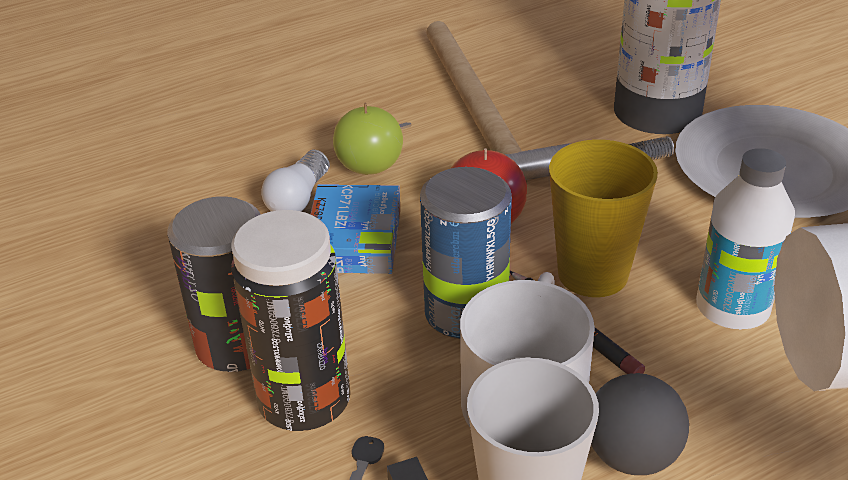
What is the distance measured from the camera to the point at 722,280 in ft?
2.549

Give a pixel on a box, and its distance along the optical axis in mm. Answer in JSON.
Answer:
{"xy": [360, 225], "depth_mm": 870}

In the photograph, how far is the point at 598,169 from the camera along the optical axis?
830 mm

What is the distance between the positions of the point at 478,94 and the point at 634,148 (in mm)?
260

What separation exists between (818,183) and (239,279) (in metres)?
0.555

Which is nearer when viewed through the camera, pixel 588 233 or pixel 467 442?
pixel 467 442

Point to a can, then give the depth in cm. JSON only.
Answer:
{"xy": [211, 278], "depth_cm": 71.4}

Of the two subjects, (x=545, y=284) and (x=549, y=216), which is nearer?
(x=545, y=284)

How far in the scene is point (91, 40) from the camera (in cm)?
120.1

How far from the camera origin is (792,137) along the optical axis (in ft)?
3.251

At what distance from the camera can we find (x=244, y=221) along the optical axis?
723 mm

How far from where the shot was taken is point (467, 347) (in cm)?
68.4

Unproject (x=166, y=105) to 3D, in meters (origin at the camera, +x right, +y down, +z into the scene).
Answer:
(-0.270, -0.141, 1.082)

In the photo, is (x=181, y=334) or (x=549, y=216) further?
(x=549, y=216)

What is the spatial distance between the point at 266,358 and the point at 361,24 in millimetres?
623

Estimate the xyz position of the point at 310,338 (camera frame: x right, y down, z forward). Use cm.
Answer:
(-7.4, 6.4, 67.3)

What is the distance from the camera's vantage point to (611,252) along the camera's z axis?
79.5cm

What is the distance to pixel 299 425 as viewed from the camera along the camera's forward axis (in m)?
0.720

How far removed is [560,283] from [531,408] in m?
0.217
